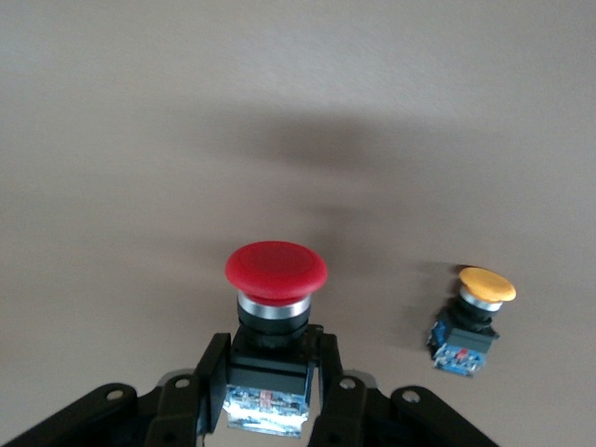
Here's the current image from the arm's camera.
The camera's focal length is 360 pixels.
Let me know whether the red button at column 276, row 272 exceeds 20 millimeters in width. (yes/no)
Yes
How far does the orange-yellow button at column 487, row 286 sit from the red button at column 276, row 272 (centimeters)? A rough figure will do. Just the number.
19
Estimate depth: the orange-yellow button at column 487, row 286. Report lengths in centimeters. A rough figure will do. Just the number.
25
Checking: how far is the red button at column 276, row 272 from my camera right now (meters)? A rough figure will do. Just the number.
0.13
